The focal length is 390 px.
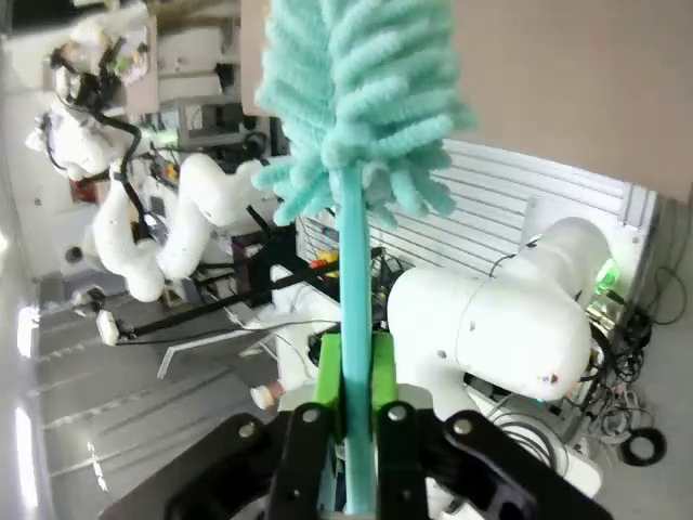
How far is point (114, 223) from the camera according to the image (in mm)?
917

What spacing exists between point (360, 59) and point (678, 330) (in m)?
1.546

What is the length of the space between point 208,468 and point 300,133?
11.3 cm

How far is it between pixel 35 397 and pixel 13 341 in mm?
759

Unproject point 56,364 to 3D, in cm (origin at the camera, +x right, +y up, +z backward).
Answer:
(-321.0, -107.5, -339.9)

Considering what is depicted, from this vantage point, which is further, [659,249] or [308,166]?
[659,249]

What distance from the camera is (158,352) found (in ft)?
13.286

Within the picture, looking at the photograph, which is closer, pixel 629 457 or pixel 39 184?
pixel 629 457

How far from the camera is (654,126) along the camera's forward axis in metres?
0.358

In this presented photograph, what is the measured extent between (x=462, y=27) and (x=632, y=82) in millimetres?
286

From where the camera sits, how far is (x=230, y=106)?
257.8cm

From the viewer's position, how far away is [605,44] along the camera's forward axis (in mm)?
370

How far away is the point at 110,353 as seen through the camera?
3.845 metres

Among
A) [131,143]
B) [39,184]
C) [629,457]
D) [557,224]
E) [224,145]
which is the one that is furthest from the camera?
[39,184]

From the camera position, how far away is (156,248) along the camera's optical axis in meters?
1.069

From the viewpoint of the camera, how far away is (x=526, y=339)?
0.343m

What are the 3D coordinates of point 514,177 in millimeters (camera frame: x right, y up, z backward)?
(323, 174, -690)

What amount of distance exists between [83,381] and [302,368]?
3.317 m

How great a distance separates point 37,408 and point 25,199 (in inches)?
138.10

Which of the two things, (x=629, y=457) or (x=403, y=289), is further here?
(x=629, y=457)

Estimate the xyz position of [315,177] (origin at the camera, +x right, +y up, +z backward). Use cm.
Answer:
(-1.1, 3.3, -14.1)

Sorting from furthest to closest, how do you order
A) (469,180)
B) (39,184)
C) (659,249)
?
(39,184) → (659,249) → (469,180)

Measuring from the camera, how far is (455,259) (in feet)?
2.835
